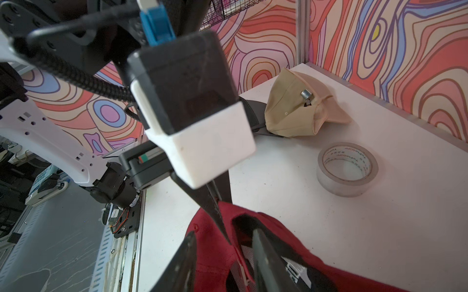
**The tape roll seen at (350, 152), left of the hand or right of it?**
Right.

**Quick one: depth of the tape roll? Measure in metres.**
0.359 m.

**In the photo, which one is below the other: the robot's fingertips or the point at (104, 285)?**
The point at (104, 285).

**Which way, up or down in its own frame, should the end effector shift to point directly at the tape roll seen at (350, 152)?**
Down.

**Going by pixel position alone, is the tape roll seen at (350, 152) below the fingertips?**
No.

